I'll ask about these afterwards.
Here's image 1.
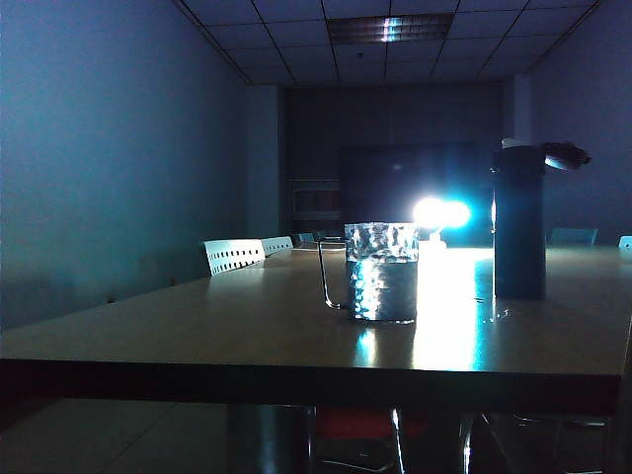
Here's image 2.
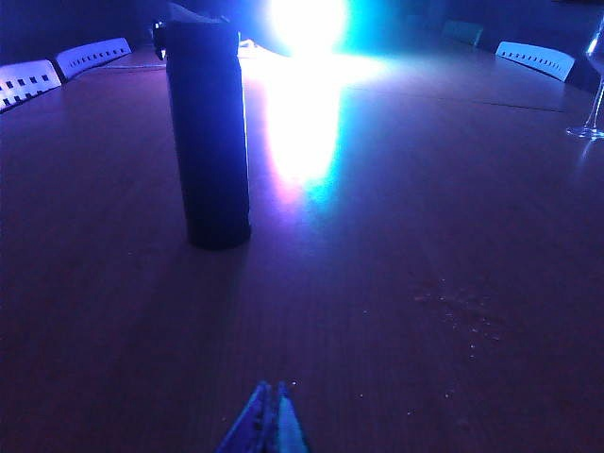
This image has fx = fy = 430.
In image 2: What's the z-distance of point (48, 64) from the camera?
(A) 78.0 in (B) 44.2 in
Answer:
B
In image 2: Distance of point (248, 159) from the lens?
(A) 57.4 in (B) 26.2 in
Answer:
B
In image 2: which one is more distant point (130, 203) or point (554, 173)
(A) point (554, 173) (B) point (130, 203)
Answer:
A
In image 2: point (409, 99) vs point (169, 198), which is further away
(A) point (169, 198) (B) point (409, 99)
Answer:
B
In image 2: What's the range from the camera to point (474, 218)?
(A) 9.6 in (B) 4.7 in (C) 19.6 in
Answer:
C
